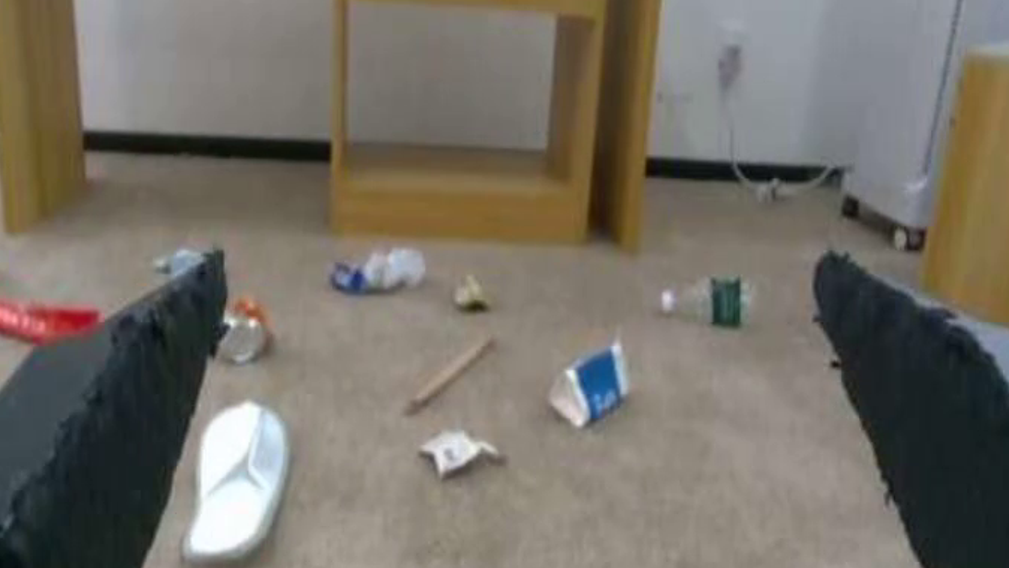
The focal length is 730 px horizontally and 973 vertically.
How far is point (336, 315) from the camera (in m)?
1.263
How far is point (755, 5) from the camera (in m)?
2.210
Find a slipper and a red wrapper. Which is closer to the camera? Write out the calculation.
Slipper: pixel (247, 445), depth ≈ 83.8 cm
Red wrapper: pixel (27, 321), depth ≈ 108.8 cm
Depths: 83.8 < 108.8
Closer to the camera: slipper
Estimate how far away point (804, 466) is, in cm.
98.1
